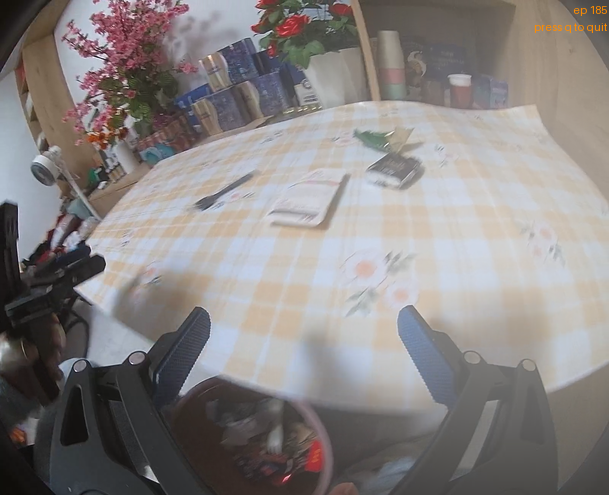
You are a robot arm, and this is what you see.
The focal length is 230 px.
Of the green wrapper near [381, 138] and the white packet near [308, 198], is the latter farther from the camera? No.
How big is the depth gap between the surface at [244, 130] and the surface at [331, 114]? By about 229 mm.
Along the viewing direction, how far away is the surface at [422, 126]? Estimated at 360 mm.
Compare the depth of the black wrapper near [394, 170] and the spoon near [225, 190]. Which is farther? I think the spoon.
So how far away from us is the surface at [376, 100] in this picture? It's 467 mm away.
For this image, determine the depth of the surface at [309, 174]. Maybe 297 mm.
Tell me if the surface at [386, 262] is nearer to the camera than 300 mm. Yes.
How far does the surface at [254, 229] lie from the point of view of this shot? It's about 264 mm away.
